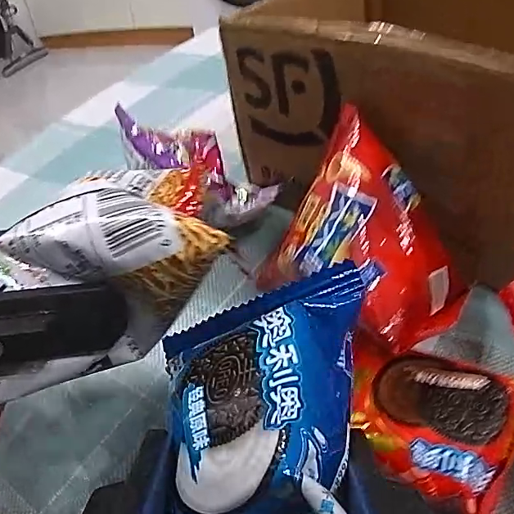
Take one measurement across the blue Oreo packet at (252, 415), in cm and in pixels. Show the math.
Physical size ≈ 4.1 cm
Edges: (169, 415), (348, 415)
Apparent size = 348 - 169 = 179 px
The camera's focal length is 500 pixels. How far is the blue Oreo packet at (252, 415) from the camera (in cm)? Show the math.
Distance = focal length × physical size / apparent size = 500 × 4.1 / 179 = 11.5 cm
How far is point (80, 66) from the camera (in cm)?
204.9
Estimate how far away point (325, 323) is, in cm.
11.0
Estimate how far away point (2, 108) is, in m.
1.92
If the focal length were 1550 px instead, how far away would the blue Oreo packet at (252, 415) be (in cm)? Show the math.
Distance = focal length × physical size / apparent size = 1550 × 4.1 / 179 = 35.5 cm
